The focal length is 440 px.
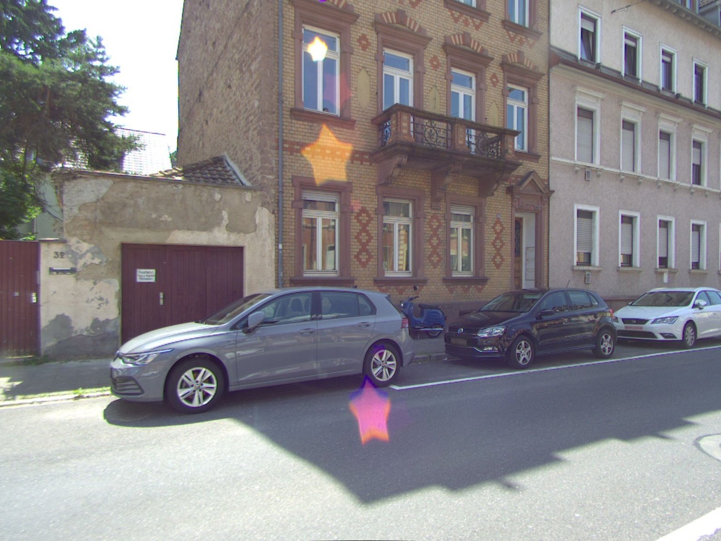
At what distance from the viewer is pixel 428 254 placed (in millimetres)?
11828

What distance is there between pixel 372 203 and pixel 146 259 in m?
5.25

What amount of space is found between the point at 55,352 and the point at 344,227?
6181 millimetres

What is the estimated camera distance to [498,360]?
8.62m

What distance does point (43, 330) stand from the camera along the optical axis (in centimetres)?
787

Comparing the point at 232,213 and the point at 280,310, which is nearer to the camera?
the point at 280,310

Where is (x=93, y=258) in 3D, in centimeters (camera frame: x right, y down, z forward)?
(-491, -21, 822)

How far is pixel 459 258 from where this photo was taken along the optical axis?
13.3m

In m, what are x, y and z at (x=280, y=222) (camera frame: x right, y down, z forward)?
(-1.78, -1.03, 9.91)

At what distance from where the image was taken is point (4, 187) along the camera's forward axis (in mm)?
15453

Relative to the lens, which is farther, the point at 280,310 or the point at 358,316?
the point at 280,310

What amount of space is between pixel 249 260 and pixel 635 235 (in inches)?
567

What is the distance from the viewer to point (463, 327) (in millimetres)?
8240

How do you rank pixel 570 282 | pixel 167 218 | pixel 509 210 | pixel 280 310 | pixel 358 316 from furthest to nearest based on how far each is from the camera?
pixel 570 282
pixel 509 210
pixel 167 218
pixel 280 310
pixel 358 316

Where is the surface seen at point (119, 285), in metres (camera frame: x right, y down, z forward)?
(-4.64, 0.28, 8.61)

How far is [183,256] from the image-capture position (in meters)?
9.14

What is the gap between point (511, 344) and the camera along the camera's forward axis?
7861mm

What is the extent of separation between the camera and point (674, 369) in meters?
7.65

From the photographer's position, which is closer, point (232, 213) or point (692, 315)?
point (232, 213)

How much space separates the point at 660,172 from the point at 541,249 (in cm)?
765

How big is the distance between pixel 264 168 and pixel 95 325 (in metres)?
4.46

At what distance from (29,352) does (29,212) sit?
16.8 meters

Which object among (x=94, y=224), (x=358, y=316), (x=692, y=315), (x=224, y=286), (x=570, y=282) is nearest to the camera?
(x=358, y=316)
